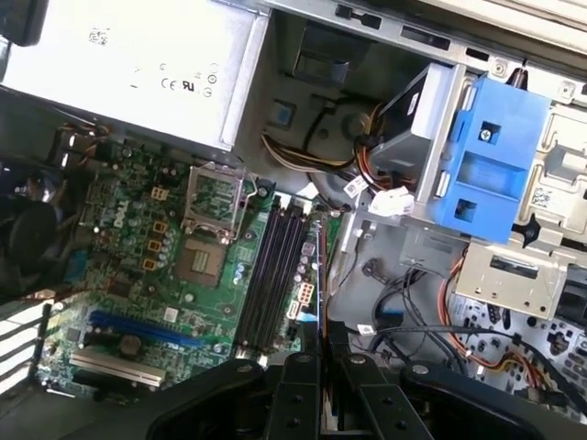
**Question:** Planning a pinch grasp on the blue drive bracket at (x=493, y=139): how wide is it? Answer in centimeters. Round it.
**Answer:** 5

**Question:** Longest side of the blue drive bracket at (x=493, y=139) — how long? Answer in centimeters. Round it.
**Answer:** 8

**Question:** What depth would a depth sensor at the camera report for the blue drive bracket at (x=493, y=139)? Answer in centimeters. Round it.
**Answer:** 19

